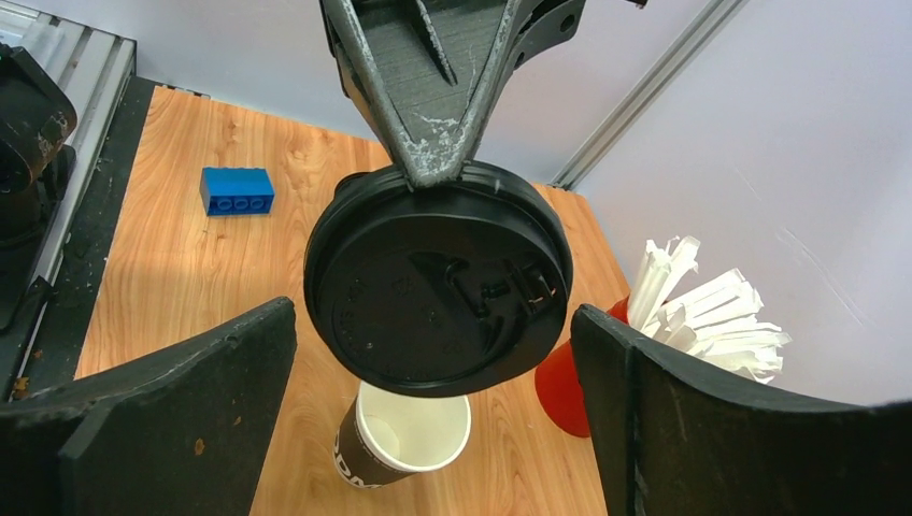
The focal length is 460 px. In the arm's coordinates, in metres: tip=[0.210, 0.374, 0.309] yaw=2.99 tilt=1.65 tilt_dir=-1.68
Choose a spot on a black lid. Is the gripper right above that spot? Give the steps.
Black lid: at (438, 269)
Spot straight below the gripper: (433, 311)
Offset right in the image: about -0.009 m
Offset up in the image: about -0.002 m
Image right, in the arm's axes = (cos(yaw), sin(yaw)) = (cos(2.99), sin(2.99)) = (-0.989, 0.151)
Image up, in the arm's axes = (-sin(yaw), cos(yaw)) = (-0.151, -0.989)
Move = offset right * image right + offset up * image up = -0.009 * (-0.989, 0.151) + (-0.002) * (-0.151, -0.989) = (0.009, 0.001) m
Target = tip + move = (0.210, 0.374) + (0.009, 0.001) = (0.219, 0.375) m
Length of the move = sqrt(0.009^2 + 0.001^2) = 0.009 m
Lined up (within 0.02 m)? 0.009 < 0.02, so yes
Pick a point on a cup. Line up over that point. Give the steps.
Cup: at (403, 432)
Spot straight below the gripper: (433, 311)
Offset right in the image: about 0.078 m (measured parallel to the ground, though from here the point appears left of the landing spot)
Offset up in the image: about 0.055 m (measured parallel to the ground, though from here the point appears below the landing spot)
Image right, in the arm's axes = (cos(yaw), sin(yaw)) = (cos(2.99), sin(2.99)) = (-0.989, 0.151)
Image up, in the arm's axes = (-sin(yaw), cos(yaw)) = (-0.151, -0.989)
Move = offset right * image right + offset up * image up = 0.078 * (-0.989, 0.151) + 0.055 * (-0.151, -0.989) = (-0.085, -0.043) m
Target = tip + move = (0.210, 0.374) + (-0.085, -0.043) = (0.125, 0.331) m
Length of the move = sqrt((-0.085)^2 + (-0.043)^2) = 0.095 m
Lined up already (within 0.02 m)? 0.095 >= 0.02, so no
